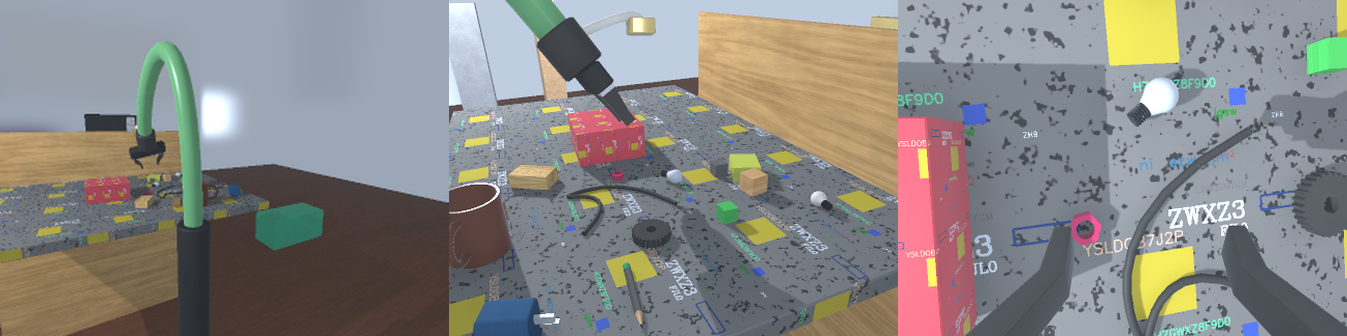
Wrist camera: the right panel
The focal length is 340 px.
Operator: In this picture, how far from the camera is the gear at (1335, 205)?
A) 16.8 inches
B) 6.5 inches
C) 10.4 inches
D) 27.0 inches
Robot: C)
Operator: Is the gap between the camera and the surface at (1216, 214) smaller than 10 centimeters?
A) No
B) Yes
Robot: A)
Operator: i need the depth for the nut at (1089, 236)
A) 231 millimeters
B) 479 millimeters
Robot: A)
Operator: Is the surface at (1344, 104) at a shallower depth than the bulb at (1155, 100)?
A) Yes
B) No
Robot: B)
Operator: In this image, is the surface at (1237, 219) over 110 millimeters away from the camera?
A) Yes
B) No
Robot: A)
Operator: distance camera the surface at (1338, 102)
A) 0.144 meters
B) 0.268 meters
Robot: B)
